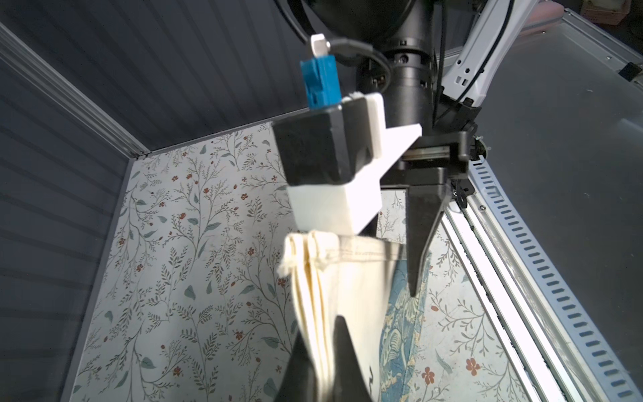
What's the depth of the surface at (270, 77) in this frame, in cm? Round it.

about 59 centimetres

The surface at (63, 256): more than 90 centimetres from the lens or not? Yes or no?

no

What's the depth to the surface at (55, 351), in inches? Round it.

about 16 inches

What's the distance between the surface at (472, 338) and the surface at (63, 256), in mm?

about 768 millimetres

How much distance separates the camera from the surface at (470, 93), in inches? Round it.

about 13 inches

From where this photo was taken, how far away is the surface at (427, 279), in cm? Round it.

about 38 centimetres

